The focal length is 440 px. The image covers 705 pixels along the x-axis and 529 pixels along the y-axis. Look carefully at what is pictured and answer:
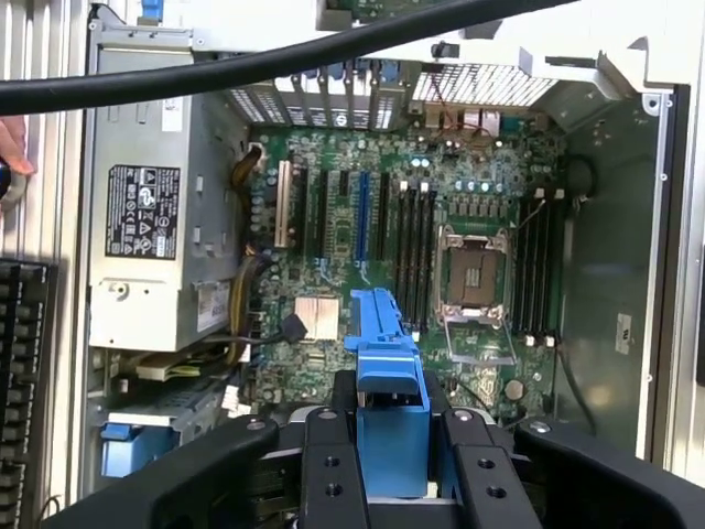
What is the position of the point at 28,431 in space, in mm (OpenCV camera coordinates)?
(-342, 171, 453)

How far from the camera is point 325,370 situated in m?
0.454

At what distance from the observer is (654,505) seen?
0.078 m

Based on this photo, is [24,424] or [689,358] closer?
[689,358]

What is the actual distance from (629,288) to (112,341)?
384mm

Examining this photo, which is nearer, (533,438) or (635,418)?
(533,438)

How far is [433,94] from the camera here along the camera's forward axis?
385mm

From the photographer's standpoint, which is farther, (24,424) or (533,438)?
(24,424)

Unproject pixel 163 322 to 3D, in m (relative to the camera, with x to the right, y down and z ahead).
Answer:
(-0.133, 0.037, 0.304)

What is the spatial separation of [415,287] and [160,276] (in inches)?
9.67

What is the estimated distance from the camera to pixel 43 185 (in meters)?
0.472

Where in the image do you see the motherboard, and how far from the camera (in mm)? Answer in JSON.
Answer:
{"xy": [331, 222], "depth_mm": 448}

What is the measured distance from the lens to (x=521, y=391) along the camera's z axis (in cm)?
44.7

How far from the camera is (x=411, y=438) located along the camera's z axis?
117 millimetres

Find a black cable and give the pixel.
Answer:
(274, 61)

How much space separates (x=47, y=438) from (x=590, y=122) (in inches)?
25.18

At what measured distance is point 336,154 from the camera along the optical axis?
1.471ft

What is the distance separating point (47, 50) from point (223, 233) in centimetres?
31.7

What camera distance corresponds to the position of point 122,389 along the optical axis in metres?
0.332
